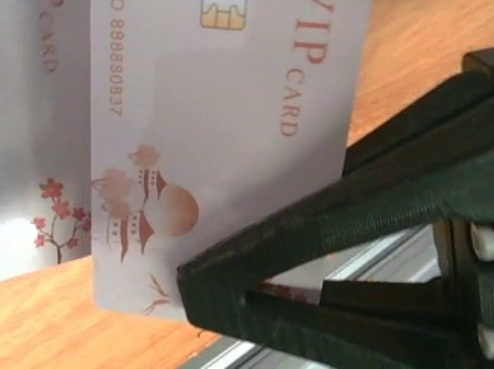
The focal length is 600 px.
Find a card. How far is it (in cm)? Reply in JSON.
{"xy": [228, 41], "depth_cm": 11.6}
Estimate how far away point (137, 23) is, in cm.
12.0
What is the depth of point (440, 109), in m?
0.12
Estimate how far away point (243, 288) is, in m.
0.13
